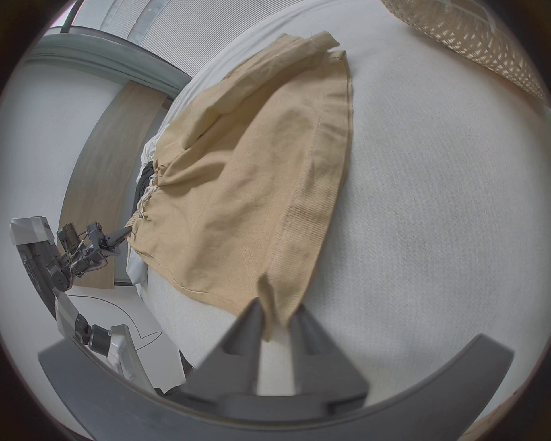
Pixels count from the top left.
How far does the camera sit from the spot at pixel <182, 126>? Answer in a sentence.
Seen from the camera, the spot at pixel <182, 126> lies at a depth of 9.3 inches.

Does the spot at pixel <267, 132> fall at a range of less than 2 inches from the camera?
nope

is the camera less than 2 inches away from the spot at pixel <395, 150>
nope

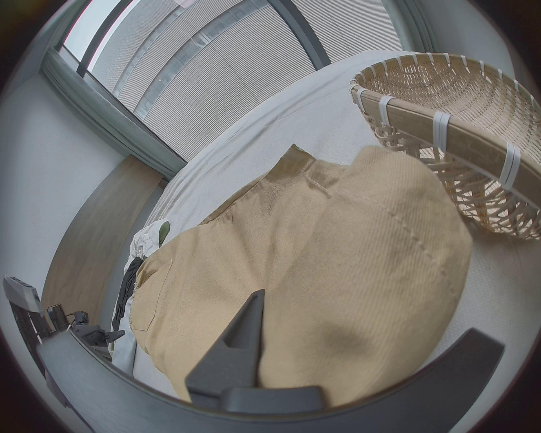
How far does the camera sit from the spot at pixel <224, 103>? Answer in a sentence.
Seen from the camera, the spot at pixel <224, 103> lies at a depth of 35.1 inches.

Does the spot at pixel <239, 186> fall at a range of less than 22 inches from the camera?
yep

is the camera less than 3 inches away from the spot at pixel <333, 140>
nope

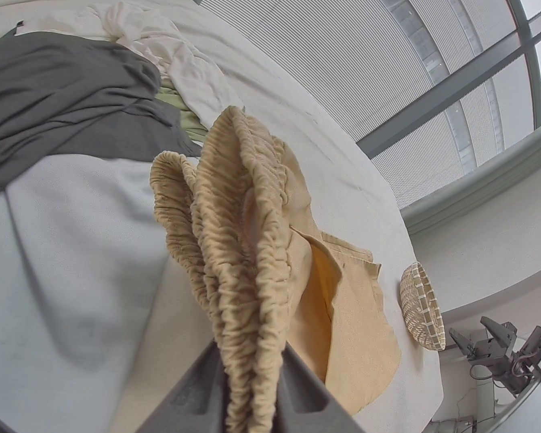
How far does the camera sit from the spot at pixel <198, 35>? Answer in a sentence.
Seen from the camera, the spot at pixel <198, 35> lies at a depth of 16.9 inches.

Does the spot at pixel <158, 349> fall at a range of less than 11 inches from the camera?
yep

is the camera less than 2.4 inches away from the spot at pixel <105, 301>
nope

